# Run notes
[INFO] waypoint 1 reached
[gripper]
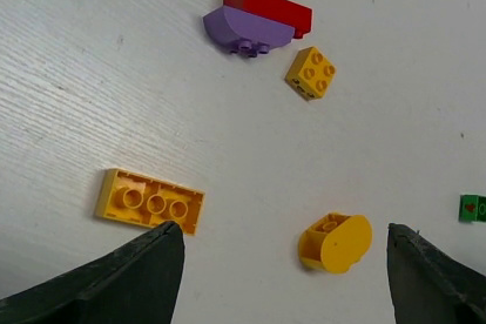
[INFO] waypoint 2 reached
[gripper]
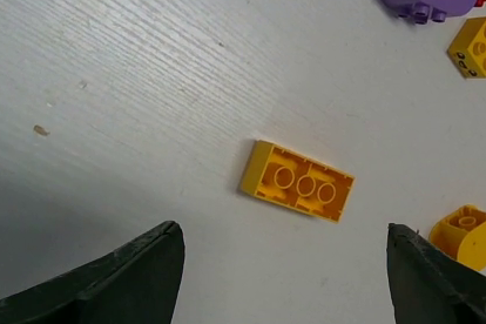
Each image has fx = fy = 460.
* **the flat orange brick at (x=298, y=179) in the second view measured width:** 3.3 centimetres.
